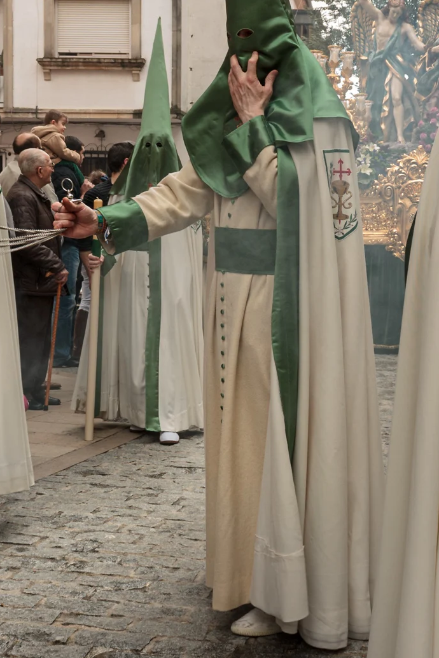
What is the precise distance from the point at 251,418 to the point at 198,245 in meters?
4.41

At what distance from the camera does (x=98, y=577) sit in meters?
4.61

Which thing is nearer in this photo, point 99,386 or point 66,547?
point 66,547

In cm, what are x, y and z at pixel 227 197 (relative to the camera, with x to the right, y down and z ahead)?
(3, -49, 407)

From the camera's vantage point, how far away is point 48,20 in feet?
69.8

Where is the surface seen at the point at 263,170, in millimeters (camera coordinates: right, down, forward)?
(158, -565, 3895)

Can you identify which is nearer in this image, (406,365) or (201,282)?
(406,365)

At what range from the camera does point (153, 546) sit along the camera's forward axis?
5.07 meters

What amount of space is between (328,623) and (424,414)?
1.57 meters

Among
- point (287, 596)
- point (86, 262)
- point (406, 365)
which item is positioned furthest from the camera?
point (86, 262)

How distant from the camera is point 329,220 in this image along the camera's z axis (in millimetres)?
3977

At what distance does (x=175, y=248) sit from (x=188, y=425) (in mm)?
1279

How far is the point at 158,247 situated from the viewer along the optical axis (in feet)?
26.0

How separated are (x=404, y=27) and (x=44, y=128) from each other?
6.63 metres

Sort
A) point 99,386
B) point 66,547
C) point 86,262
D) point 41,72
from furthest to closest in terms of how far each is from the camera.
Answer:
point 41,72 > point 99,386 > point 86,262 > point 66,547

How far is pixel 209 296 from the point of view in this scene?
4243mm

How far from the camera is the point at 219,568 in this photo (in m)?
4.04

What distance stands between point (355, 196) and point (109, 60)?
17.7m

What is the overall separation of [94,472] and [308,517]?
301cm

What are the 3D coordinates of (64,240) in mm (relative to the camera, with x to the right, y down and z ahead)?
(-1425, -815, 10135)

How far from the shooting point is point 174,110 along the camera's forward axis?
20.8 metres

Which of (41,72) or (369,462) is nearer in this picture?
(369,462)

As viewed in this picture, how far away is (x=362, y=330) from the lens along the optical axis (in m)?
4.09
